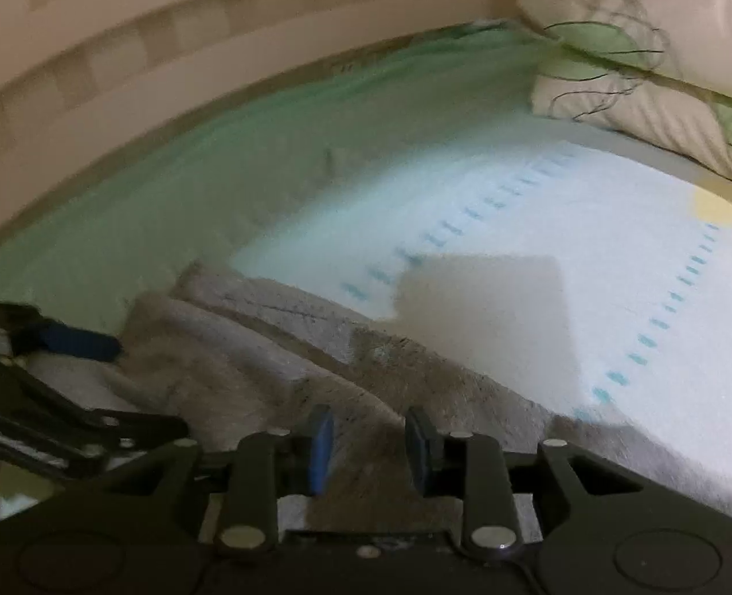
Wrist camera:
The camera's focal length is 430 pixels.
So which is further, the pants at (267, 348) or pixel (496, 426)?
The pants at (267, 348).
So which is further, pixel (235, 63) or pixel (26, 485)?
Pixel (235, 63).
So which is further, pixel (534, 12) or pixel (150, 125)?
Pixel (150, 125).
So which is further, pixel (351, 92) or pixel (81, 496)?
Pixel (351, 92).
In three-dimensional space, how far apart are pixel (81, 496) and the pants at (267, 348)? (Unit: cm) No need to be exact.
Around 15 centimetres.
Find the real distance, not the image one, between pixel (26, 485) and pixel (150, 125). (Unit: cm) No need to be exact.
Around 44 centimetres.
